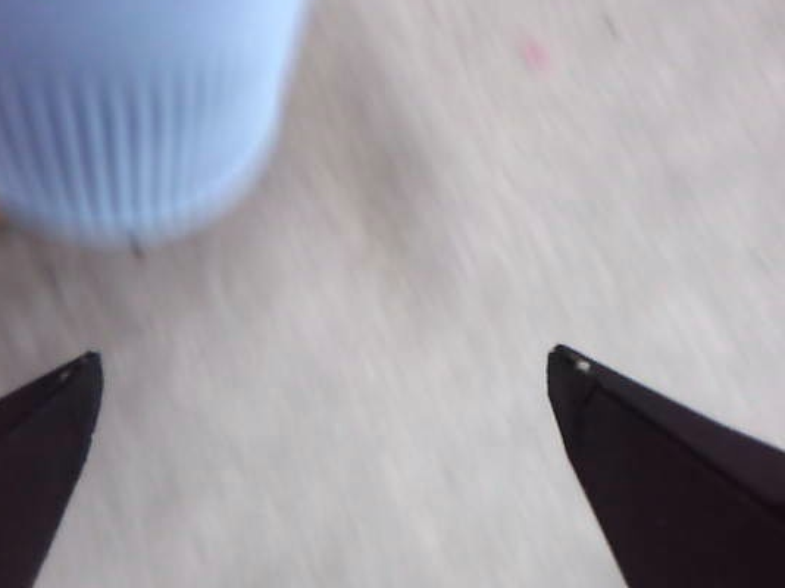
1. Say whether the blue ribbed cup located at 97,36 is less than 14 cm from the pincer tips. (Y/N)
Y
